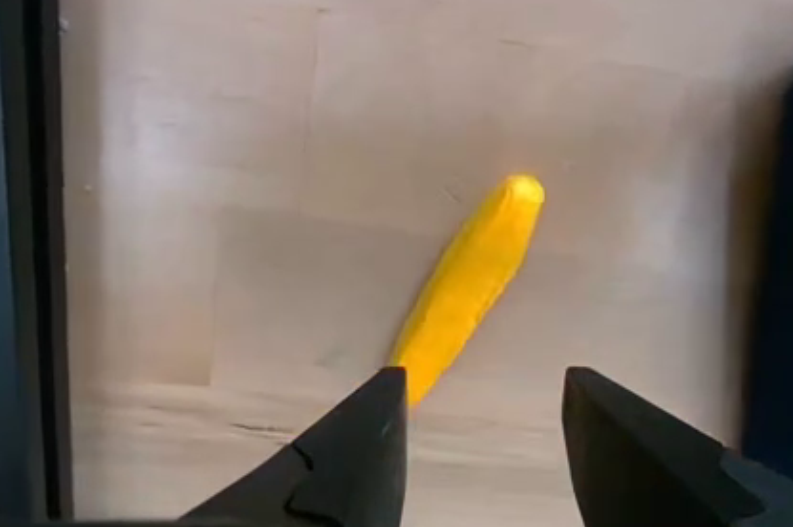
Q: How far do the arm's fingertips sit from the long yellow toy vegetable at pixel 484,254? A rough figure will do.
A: 0.04 metres
